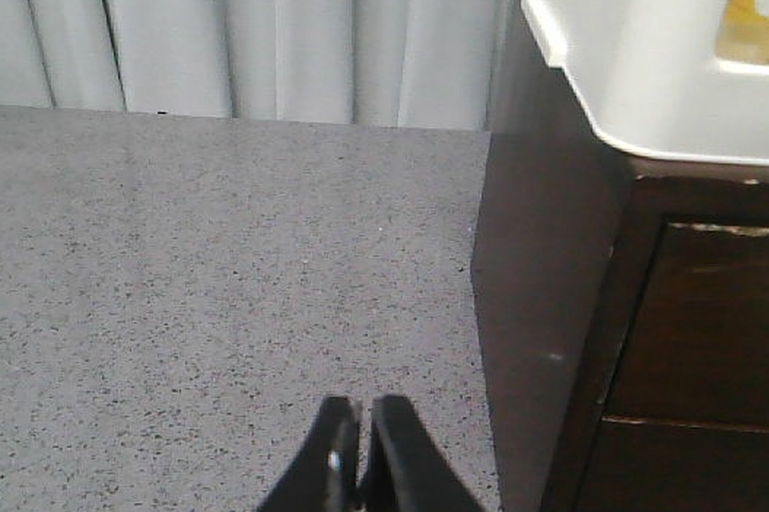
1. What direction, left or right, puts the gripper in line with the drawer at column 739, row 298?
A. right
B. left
A. right
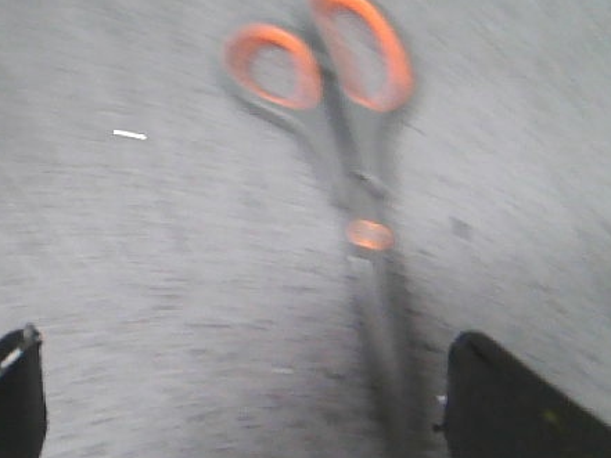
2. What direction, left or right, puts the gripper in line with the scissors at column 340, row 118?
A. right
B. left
A. right
